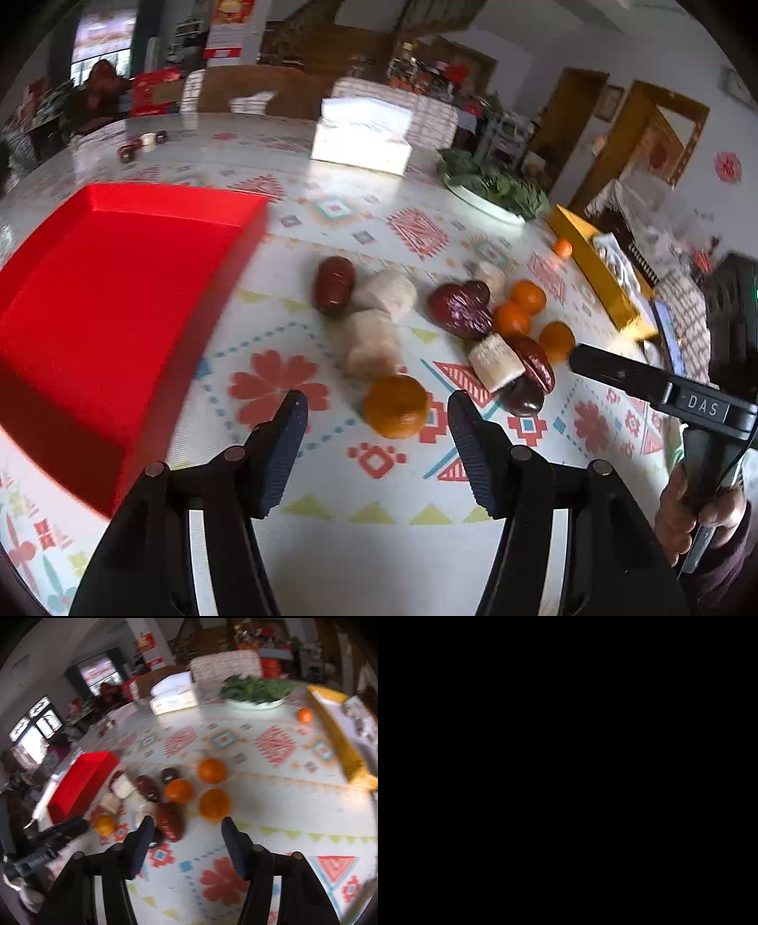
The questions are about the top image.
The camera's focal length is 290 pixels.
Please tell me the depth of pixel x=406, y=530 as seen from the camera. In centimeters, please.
11.5 cm
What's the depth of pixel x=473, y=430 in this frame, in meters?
0.083 m
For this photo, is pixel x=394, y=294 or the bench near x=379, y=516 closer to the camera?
The bench near x=379, y=516
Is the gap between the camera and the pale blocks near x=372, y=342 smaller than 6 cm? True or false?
False
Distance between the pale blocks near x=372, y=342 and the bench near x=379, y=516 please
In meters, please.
0.089 m
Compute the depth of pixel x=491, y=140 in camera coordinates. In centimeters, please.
315.2 cm
